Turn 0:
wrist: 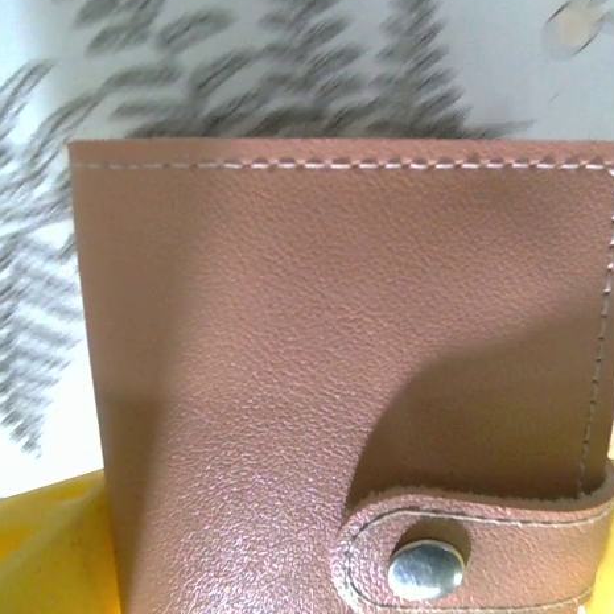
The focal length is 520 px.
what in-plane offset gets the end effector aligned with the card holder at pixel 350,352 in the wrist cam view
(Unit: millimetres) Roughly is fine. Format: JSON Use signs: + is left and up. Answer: {"left_mm": 1, "up_mm": 37}
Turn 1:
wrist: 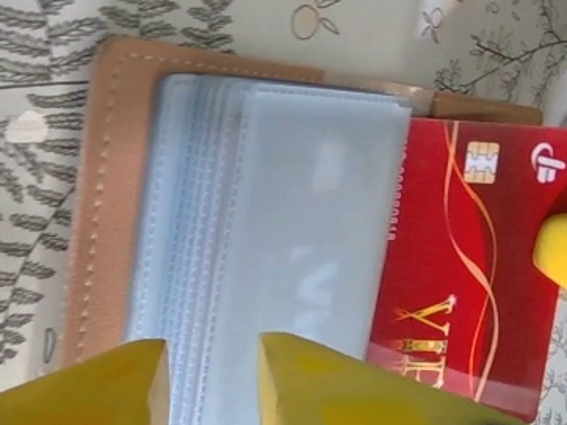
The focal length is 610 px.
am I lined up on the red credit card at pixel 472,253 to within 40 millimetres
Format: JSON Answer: {"value": false}
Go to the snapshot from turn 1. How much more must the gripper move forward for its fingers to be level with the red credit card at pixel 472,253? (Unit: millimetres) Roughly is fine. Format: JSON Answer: {"value_mm": 63}
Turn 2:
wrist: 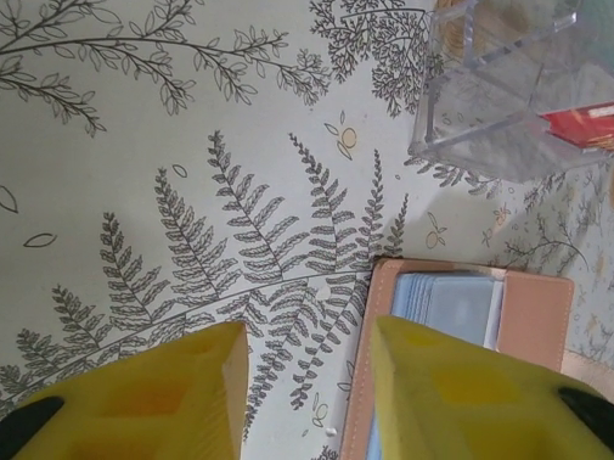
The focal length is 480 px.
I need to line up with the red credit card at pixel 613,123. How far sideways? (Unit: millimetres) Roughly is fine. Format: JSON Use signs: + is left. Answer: {"left_mm": -118}
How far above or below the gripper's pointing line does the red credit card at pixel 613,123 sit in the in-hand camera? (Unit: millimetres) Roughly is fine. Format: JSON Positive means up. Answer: {"up_mm": 9}
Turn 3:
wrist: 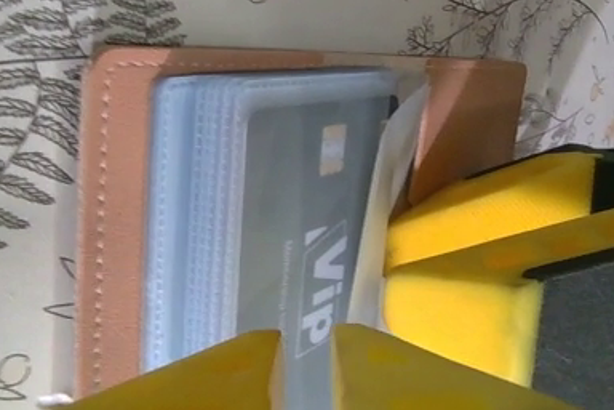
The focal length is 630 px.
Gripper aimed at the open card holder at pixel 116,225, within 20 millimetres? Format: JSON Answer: {"value": false}
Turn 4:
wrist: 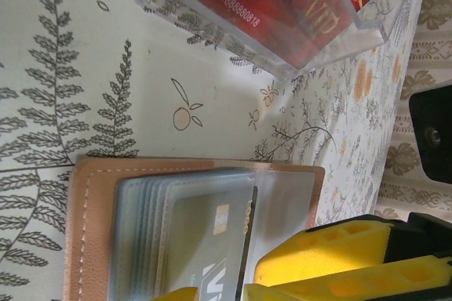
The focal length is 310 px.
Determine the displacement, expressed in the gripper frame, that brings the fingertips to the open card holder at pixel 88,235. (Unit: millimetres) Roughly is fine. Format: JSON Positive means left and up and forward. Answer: {"left_mm": 35, "up_mm": 26, "forward_mm": -3}
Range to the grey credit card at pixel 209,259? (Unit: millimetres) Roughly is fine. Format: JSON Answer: {"value_mm": 114}
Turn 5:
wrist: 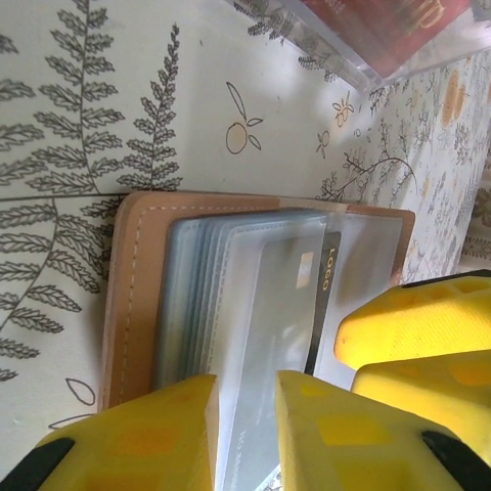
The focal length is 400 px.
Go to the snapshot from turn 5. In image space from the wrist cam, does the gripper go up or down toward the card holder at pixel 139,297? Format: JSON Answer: {"value": "up"}
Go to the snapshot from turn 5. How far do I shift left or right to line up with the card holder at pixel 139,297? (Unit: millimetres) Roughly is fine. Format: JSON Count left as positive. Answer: {"left_mm": 22}
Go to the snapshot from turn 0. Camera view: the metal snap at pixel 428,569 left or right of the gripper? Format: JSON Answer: {"value": "right"}
